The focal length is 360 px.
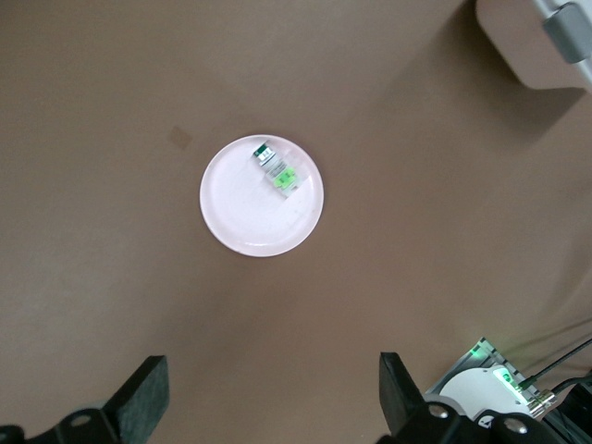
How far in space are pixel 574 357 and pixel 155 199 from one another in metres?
0.856

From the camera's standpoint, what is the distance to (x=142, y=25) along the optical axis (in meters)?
0.480

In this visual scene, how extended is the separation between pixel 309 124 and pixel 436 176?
228 millimetres

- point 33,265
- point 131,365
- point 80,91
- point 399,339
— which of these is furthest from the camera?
point 399,339

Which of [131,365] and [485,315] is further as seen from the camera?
[485,315]

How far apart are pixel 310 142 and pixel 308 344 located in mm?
344

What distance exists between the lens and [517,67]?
0.539 m

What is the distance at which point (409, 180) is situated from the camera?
23.07 inches

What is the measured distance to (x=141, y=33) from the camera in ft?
1.581

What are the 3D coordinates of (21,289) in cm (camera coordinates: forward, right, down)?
(53.4, -41.7, 9.5)

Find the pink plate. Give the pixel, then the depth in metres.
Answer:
[231,214], 0.552 metres

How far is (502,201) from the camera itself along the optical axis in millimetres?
620

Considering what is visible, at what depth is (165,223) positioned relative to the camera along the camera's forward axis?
1.784 feet

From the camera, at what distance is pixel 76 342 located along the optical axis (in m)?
0.565

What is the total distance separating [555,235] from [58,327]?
86.3cm

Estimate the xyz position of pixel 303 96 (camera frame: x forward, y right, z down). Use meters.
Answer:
(0.532, 0.007, -0.192)

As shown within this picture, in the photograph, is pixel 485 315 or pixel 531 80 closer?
pixel 531 80

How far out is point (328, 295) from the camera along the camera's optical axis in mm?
611
